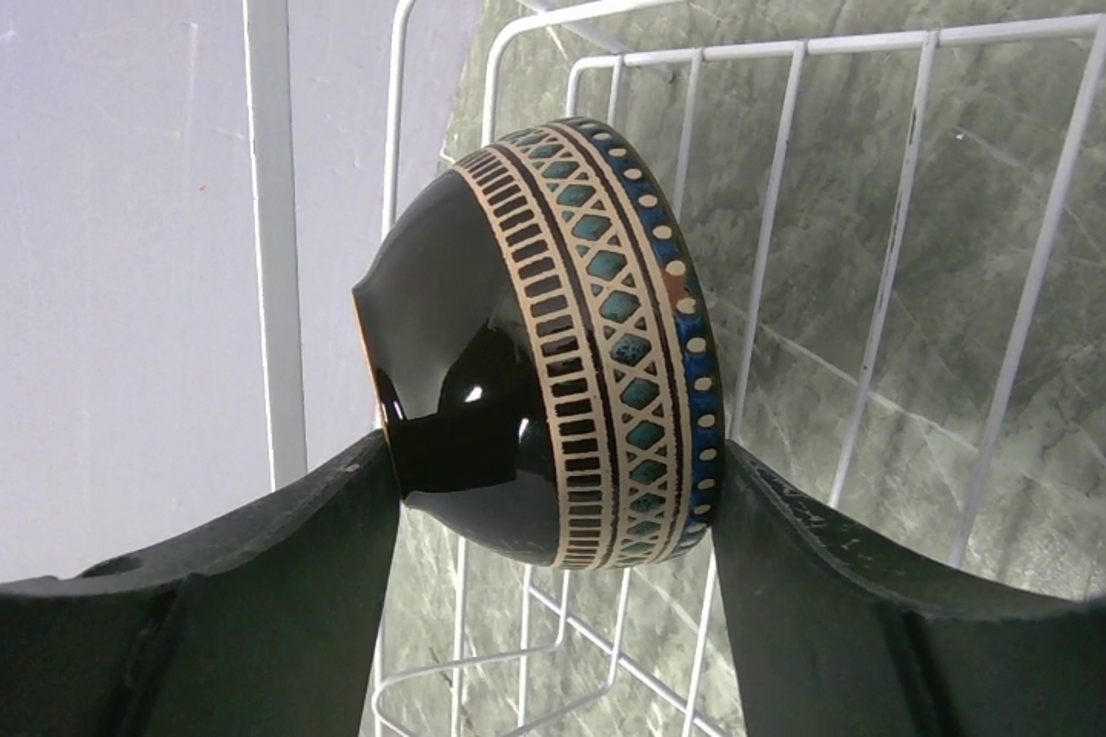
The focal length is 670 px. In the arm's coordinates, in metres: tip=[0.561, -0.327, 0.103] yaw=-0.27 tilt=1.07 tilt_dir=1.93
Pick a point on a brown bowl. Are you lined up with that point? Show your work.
Brown bowl: at (555, 353)
Where the gripper would land if lowered straight down: (562, 450)
Offset right in the image: about 0.020 m
Offset up in the image: about 0.024 m
Image right, in the arm's axes = (cos(yaw), sin(yaw)) = (cos(-0.27), sin(-0.27)) = (0.964, -0.267)
Image up, in the arm's axes = (-sin(yaw), cos(yaw)) = (0.267, 0.964)
Move = offset right * image right + offset up * image up = 0.020 * (0.964, -0.267) + 0.024 * (0.267, 0.964) = (0.026, 0.018) m
Target = tip + move = (0.561, -0.327) + (0.026, 0.018) = (0.587, -0.309) m
Distance to move = sqrt(0.026^2 + 0.018^2) = 0.032 m
Lined up (within 0.02 m)? 0.032 >= 0.02, so no
